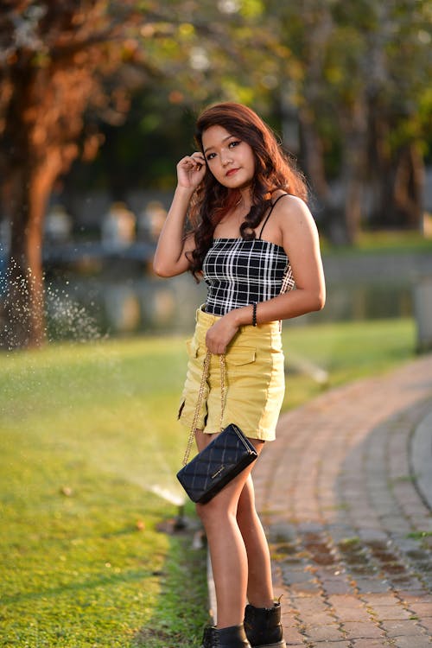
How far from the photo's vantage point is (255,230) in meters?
3.52

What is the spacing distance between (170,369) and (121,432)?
4407mm

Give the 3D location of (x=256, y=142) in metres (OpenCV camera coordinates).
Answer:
(0.13, -0.60, 3.54)

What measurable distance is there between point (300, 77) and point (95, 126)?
978 inches

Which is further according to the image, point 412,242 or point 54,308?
point 412,242

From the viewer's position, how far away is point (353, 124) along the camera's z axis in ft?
111

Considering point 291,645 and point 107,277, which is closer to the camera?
point 291,645

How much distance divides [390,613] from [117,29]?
9579mm

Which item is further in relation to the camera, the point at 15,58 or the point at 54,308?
the point at 15,58

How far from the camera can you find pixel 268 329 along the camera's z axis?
11.6ft

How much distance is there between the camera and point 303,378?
11578 mm

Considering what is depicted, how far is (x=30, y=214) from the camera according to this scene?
47.3 feet

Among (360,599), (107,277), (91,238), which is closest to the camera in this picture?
(360,599)

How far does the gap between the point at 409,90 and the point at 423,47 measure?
3141 mm

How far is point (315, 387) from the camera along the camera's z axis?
35.8ft

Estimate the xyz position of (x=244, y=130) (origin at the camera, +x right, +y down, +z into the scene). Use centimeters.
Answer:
(10, -64, 353)

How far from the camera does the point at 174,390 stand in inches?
436

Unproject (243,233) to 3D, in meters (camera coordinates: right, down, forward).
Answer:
(0.09, -0.30, 3.52)

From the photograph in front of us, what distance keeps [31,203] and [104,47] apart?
2.36 m

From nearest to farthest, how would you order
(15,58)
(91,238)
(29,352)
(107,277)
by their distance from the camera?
(29,352) → (15,58) → (107,277) → (91,238)

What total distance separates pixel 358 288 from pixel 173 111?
18.8 m

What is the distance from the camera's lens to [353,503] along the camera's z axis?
5902 millimetres

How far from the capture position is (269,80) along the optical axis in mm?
15516
